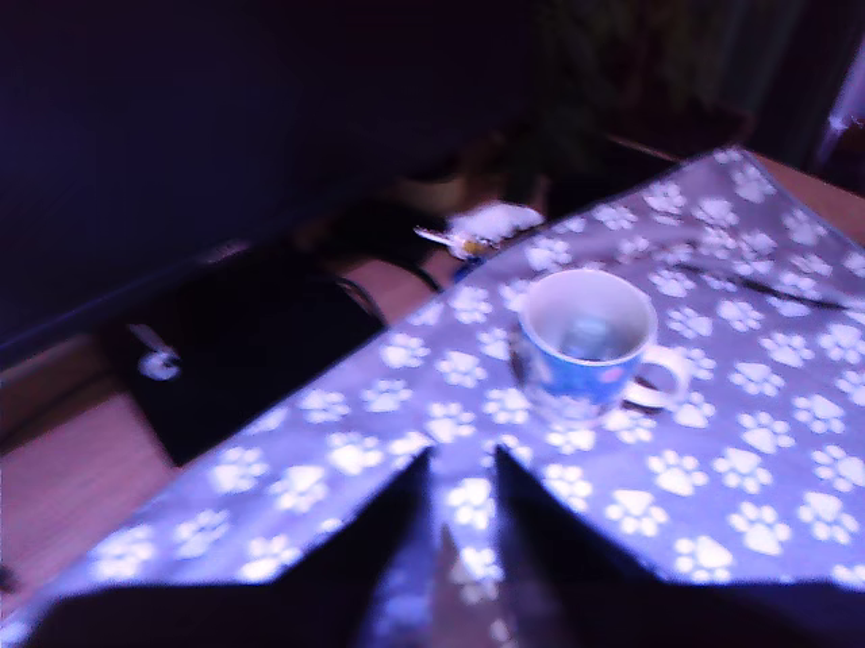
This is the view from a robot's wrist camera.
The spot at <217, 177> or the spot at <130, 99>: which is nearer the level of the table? spot at <217, 177>
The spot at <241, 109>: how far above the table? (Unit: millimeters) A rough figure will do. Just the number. 192
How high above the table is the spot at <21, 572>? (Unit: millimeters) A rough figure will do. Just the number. 0
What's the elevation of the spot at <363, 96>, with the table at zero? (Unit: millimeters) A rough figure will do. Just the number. 171
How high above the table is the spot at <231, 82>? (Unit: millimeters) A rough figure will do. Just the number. 207
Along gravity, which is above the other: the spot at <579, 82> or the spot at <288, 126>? spot at <288, 126>
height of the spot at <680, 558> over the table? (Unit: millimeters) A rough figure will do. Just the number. 0
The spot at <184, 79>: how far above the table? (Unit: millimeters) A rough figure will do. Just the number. 217
